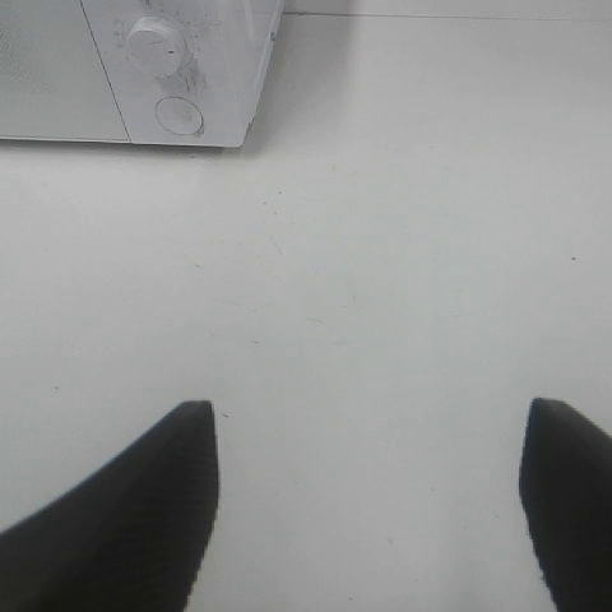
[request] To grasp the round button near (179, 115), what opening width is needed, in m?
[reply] ~0.035 m.
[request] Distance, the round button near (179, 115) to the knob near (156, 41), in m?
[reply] ~0.074 m.
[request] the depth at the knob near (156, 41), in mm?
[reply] ~433 mm.
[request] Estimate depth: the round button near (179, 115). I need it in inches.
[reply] ~19.7 in.
